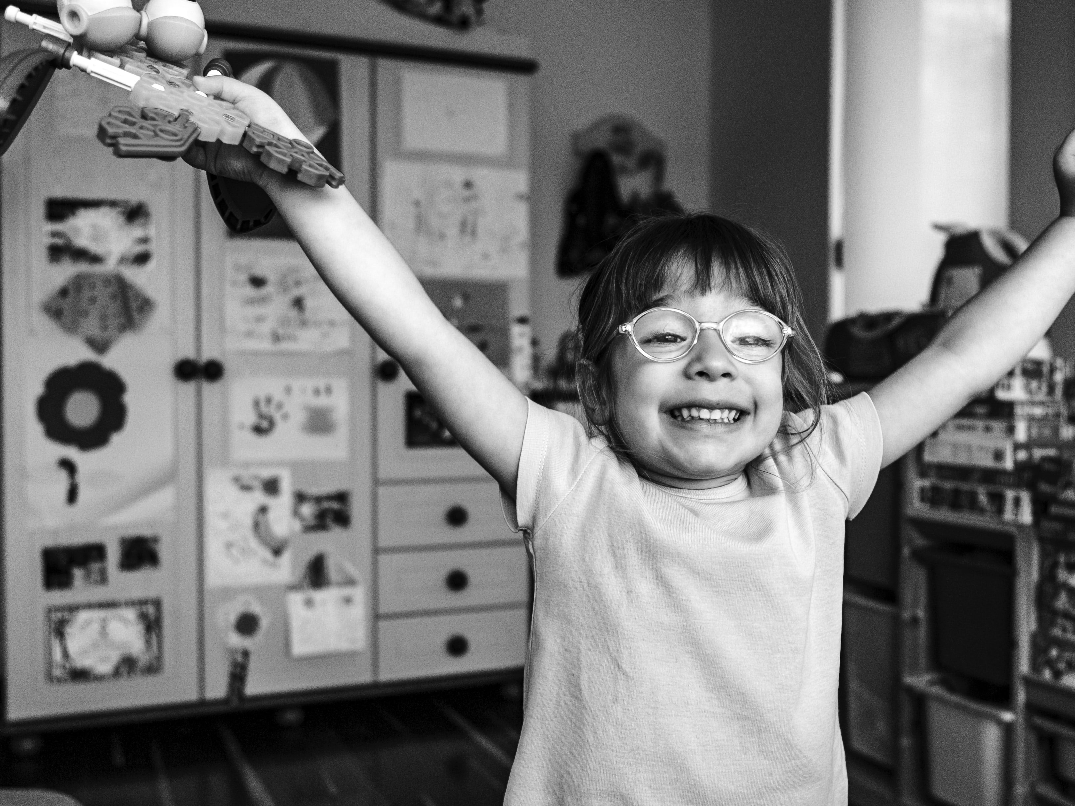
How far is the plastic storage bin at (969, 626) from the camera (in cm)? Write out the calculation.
Opposite edges: (966, 546), (966, 679)
True span ≈ 24.3 cm
Apparent span = 679 - 546 = 133 px
Focal length ≈ 1060 px
Distance from the camera = focal length · true span / apparent span = 1060 · 24.3 / 133 = 193.7 cm
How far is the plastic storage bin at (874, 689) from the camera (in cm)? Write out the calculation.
Opposite edges: (871, 598), (871, 761)
True span ≈ 33.4 cm
Apparent span = 761 - 598 = 163 px
Distance from the camera = focal length · true span / apparent span = 1060 · 33.4 / 163 = 217.2 cm
